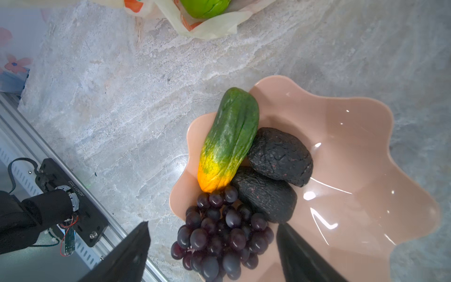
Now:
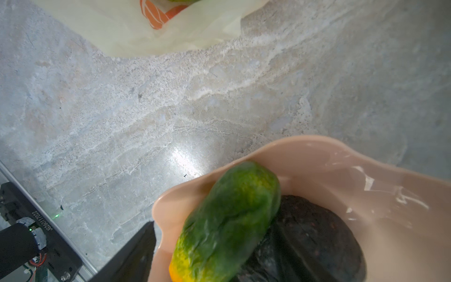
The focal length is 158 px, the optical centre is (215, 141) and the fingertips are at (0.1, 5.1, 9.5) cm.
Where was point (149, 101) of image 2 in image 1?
[175, 83]
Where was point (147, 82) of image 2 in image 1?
[174, 70]
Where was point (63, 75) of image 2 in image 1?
[111, 69]
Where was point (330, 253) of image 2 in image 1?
[291, 158]
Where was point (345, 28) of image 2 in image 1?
[296, 32]
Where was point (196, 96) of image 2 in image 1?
[208, 77]
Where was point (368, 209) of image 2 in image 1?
[316, 134]
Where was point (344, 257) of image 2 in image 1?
[299, 158]
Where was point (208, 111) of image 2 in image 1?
[216, 87]
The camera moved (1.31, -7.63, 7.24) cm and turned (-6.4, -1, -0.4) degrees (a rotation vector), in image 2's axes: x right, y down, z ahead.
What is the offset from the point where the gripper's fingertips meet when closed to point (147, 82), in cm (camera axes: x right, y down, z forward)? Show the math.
In image 1: (174, 70)
Lens distortion: small, but non-square pixels can throw off triangulation
Depth by eye ≈ 17.5 cm
Right of the camera ≈ -7.5 cm
Down from the camera ≈ -6.1 cm
Offset = (right, down, depth) - fingertips = (-7.5, -6.1, 17.5) - (0.1, 5.1, 9.5) = (-7.6, -11.2, 8.0) cm
Between the fingers? no
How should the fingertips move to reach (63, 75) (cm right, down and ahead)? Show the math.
In image 1: (111, 69)
Lens distortion: small
Corrected for the turn = (111, 69) rotated by (6.4, 1, 0.4) degrees = (109, 47)
Parallax in x = 109 - 63 = 46 px
Pixels from centre = 109 - 215 = -106 px
Depth = (focal length · move right - pixels from centre · move ahead) / parallax = (158 · 1.31 - (-106) · 7.24) / 46 = (206.98 - (-767.44)) / 46 = 974.42 / 46 = 21.2 cm
Right of the camera ≈ -20.4 cm
Down from the camera ≈ -8.2 cm
Offset = (right, down, depth) - fingertips = (-20.4, -8.2, 21.2) - (0.1, 5.1, 9.5) = (-20.5, -13.3, 11.7) cm
Between the fingers? no
